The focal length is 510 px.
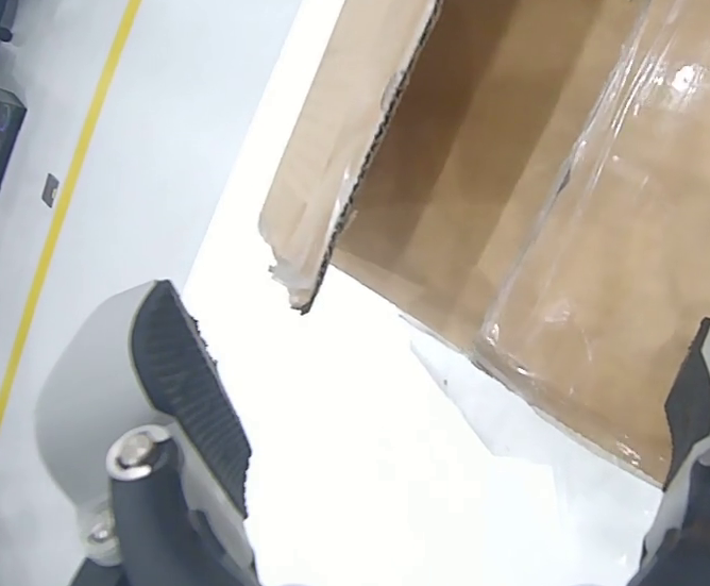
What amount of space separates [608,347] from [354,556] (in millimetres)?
328

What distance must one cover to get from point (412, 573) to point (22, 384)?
2490 mm

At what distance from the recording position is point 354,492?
395mm

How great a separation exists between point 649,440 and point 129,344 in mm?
124

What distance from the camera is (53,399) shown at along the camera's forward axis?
9.7 cm

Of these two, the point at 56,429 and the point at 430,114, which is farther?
the point at 430,114

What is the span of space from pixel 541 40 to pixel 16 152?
3.176m

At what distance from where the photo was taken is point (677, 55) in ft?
0.412

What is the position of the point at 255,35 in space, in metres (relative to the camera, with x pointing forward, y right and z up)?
(1.620, -0.303, 0.790)

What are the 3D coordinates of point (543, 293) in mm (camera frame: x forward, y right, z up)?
(143, 55, 0)

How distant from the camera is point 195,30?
1.840 metres

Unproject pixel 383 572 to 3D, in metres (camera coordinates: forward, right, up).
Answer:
(0.372, 0.020, -0.208)

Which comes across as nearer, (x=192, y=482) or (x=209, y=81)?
(x=192, y=482)

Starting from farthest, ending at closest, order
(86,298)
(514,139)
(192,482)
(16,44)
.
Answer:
1. (16,44)
2. (86,298)
3. (514,139)
4. (192,482)

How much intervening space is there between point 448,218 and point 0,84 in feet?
11.930

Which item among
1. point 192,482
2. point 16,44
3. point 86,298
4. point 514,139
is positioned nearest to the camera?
point 192,482

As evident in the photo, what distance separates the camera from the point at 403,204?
18.5 cm

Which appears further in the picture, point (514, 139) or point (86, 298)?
point (86, 298)

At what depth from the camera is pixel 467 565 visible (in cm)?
32.9

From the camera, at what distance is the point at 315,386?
430 mm

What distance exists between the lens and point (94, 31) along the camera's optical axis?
2357 millimetres

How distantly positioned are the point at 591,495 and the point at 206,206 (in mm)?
1563

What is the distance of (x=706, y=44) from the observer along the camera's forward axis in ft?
0.398
